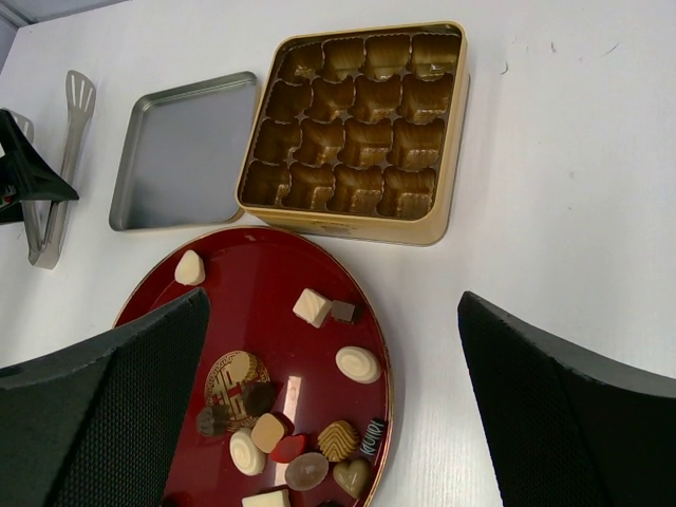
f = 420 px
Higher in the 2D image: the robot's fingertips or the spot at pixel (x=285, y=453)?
The robot's fingertips
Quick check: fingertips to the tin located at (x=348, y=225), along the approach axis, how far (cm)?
15.3 centimetres
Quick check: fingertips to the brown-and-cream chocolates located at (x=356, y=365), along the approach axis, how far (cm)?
6.1 centimetres
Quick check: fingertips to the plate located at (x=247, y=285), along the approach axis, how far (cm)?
15.1 centimetres
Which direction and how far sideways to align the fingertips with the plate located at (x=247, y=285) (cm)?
Left: 8.7 centimetres
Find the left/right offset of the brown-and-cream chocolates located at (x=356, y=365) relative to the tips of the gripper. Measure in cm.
Right: 1.6 centimetres
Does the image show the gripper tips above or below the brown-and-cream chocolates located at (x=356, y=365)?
Above
